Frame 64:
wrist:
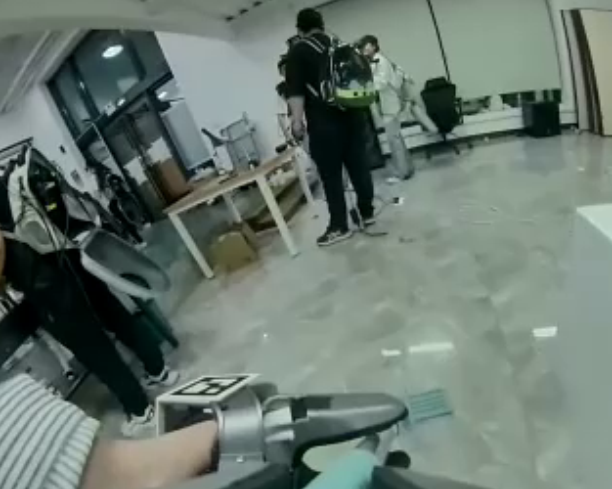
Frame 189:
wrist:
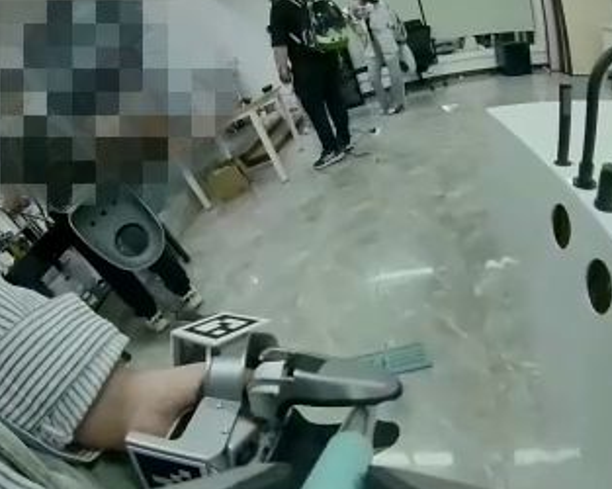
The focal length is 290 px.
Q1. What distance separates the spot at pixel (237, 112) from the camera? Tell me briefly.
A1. It's 2.53 metres away.

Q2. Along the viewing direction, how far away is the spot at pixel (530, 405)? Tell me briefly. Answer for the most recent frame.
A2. 0.62 metres from the camera.

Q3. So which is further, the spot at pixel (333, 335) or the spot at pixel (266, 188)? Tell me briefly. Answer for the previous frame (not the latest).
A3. The spot at pixel (266, 188) is more distant.

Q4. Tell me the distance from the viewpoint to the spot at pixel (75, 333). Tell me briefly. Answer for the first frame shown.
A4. Looks like 1.12 metres.

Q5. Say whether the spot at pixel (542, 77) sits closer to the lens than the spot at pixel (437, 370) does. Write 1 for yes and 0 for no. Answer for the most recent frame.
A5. 0

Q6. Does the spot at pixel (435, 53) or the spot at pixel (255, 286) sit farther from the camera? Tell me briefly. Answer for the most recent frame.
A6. I think the spot at pixel (435, 53).

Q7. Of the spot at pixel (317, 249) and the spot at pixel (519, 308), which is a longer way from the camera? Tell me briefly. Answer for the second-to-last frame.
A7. The spot at pixel (317, 249) is more distant.

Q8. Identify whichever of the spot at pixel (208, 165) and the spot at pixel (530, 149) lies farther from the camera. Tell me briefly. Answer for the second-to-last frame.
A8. I think the spot at pixel (208, 165).

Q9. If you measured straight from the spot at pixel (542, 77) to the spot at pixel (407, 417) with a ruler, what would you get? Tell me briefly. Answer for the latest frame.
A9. I'd say 5.07 metres.

